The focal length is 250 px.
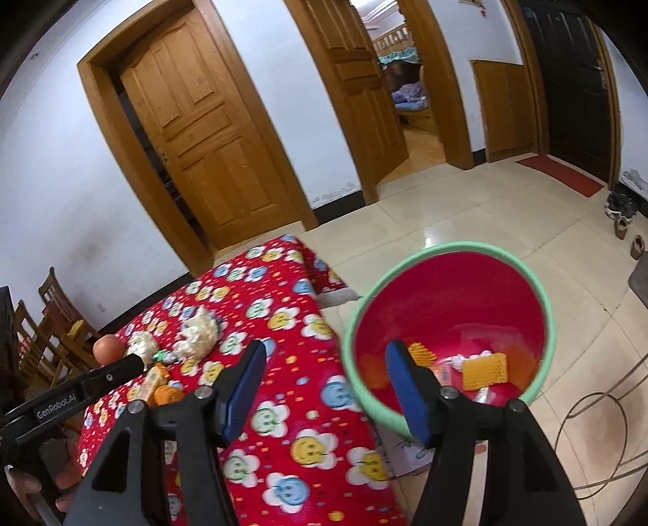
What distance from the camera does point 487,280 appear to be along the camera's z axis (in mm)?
284

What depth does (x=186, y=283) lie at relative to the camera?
1.660 metres

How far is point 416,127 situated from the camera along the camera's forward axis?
2.835 metres

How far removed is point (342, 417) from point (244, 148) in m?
1.674

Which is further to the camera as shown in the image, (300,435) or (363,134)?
(363,134)

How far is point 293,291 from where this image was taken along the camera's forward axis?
12.75 inches

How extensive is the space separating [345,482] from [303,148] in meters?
1.499

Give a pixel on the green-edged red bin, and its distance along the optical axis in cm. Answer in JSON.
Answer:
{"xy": [446, 247], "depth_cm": 29.8}

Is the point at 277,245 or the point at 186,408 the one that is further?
the point at 277,245

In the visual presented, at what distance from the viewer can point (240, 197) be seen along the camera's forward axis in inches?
65.28

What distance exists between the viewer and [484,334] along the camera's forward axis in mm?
350

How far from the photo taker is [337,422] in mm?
180

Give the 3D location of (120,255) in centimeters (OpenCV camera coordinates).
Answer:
(-151.0, -18.9, 138.0)

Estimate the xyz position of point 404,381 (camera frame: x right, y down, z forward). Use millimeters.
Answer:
(32, 39, 89)

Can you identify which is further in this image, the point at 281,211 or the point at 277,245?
the point at 281,211

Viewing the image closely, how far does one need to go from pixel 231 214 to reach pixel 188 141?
0.667 meters

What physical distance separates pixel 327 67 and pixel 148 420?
158.2 centimetres

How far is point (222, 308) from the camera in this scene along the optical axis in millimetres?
358
